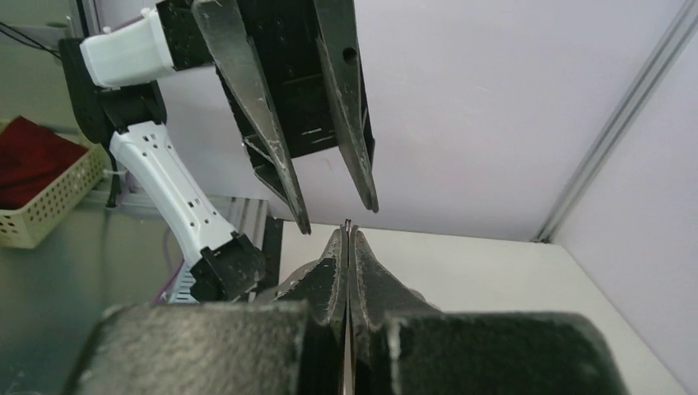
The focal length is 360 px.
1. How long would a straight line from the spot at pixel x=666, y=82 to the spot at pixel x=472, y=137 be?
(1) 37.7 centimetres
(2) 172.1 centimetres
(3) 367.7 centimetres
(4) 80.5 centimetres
1
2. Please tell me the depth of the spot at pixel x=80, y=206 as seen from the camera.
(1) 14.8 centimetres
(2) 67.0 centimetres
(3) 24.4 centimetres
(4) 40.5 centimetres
2
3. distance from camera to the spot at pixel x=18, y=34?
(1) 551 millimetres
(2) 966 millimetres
1
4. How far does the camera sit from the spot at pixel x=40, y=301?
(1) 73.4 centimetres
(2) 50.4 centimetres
2
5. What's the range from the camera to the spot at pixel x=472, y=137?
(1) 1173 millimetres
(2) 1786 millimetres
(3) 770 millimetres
3
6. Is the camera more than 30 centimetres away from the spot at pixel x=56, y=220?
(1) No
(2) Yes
2
